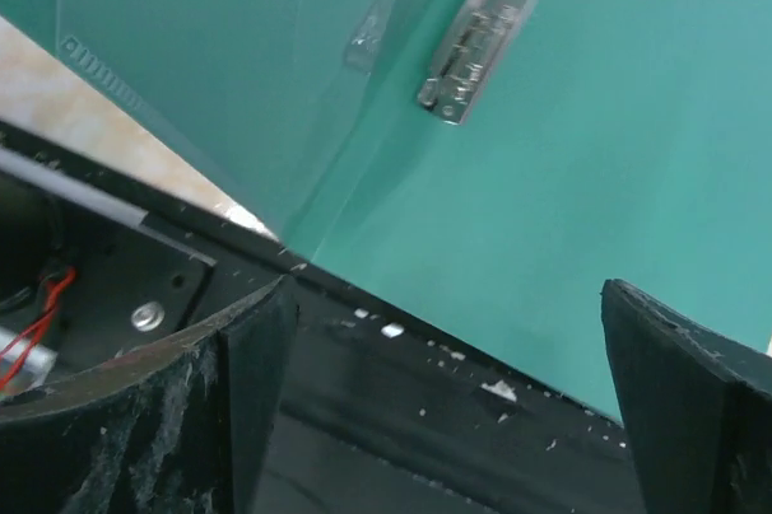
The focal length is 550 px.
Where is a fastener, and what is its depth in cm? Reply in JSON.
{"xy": [474, 47], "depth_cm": 32.4}
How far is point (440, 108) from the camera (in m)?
0.313
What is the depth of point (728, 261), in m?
0.297
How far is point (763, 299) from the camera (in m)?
0.292
